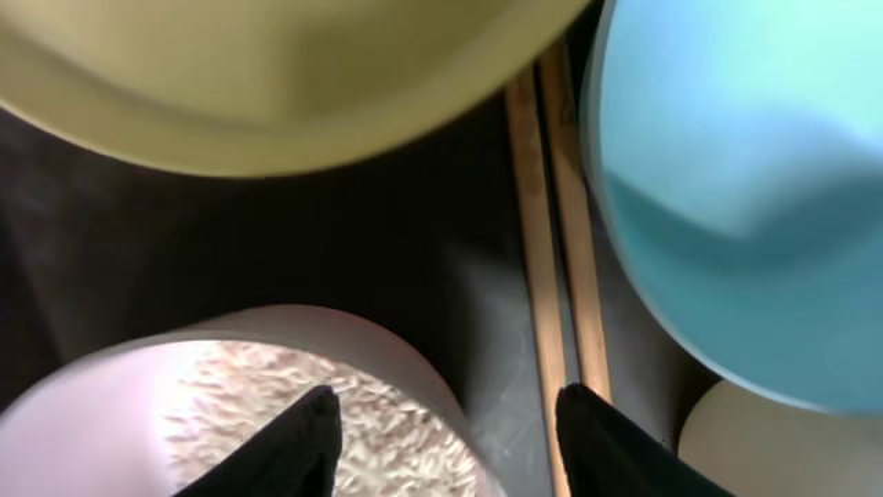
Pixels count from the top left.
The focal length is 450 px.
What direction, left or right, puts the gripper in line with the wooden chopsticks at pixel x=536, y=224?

Right.

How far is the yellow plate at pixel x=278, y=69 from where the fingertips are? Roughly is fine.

9 centimeters.

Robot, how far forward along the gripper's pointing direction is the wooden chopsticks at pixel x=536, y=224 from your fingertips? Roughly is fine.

4 centimeters.

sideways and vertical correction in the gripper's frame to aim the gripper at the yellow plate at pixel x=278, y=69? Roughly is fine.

Left by 4 centimeters, up by 6 centimeters.

